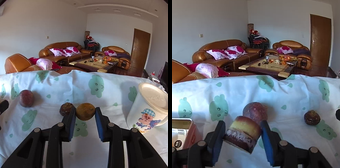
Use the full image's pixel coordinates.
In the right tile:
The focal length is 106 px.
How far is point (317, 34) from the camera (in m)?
2.695
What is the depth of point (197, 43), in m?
2.263
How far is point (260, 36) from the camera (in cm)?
349.2
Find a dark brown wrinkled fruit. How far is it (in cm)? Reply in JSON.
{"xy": [312, 117], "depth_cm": 18.5}
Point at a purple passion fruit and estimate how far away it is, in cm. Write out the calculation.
Location: (255, 112)
Edges: (245, 106), (267, 118)
Size in the image = sqrt((267 - 245)^2 + (118 - 106)^2) = 25 px
Real size: about 4.7 cm
Distance = focal length * real size / size in the image = 106 * 4.7 / 25 = 19.9 cm
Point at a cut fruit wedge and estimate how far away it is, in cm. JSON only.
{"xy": [243, 134], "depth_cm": 9.0}
